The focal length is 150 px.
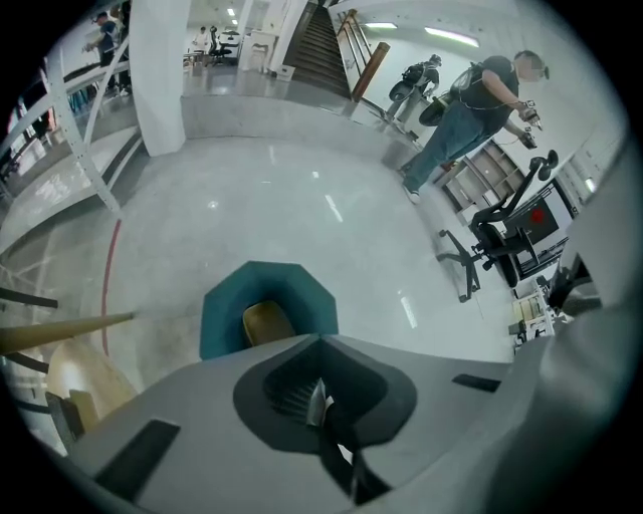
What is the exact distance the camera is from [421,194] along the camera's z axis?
1.544 metres

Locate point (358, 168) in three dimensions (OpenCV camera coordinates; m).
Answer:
(0.309, -0.756, 1.182)

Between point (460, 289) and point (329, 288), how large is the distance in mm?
1225

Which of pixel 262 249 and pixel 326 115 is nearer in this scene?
pixel 262 249

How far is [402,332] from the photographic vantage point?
2.028ft

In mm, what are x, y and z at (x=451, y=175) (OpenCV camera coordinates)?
(2220, -1383, 1939)

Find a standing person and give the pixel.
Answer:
[472, 99]

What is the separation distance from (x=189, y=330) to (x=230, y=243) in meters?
0.340

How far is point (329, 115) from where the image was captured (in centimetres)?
90.7

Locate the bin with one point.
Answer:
(226,302)

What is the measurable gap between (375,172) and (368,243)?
90.5cm

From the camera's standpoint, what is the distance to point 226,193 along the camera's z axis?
0.617 m

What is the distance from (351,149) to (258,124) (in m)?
0.843

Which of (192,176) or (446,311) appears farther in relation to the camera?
(446,311)

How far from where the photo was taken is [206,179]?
0.609 metres

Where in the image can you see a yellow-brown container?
(265, 322)

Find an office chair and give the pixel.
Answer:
[493,241]

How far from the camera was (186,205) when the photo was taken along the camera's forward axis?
0.518 m

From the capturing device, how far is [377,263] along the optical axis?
75.0cm

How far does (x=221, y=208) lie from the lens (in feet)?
1.890

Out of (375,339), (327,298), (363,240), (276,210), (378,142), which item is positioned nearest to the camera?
(327,298)
